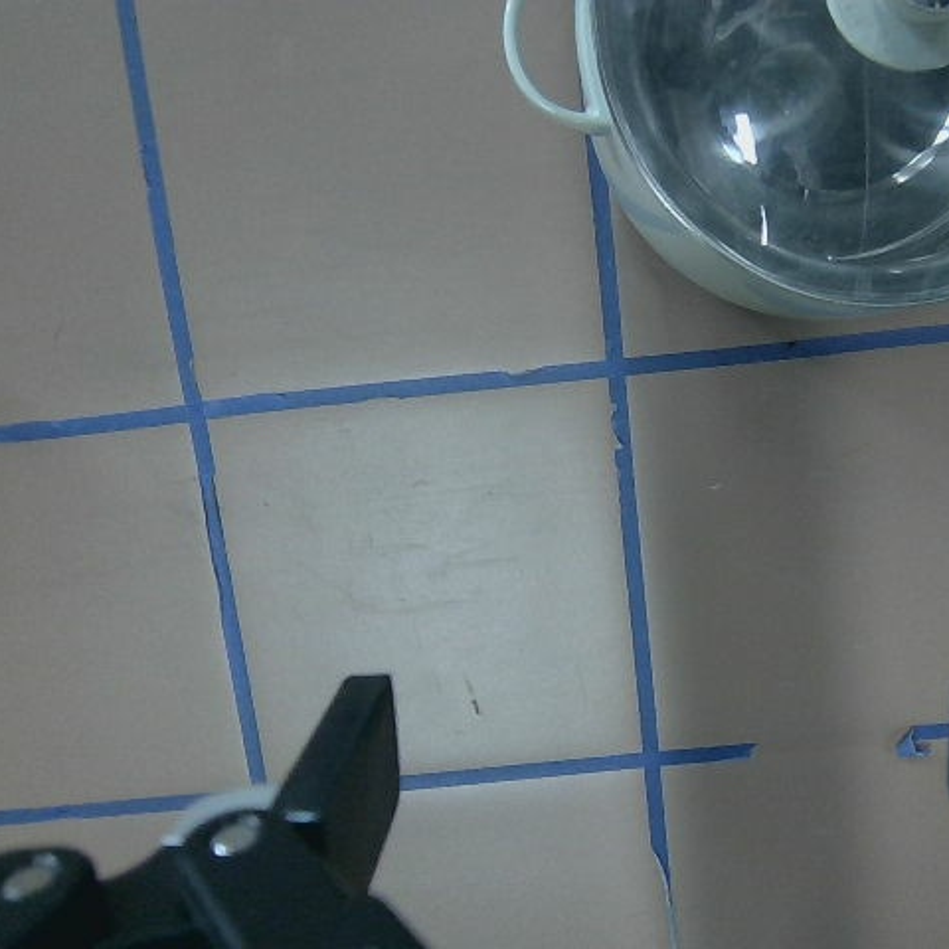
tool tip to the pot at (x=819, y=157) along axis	33.2 cm
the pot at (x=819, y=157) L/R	Right
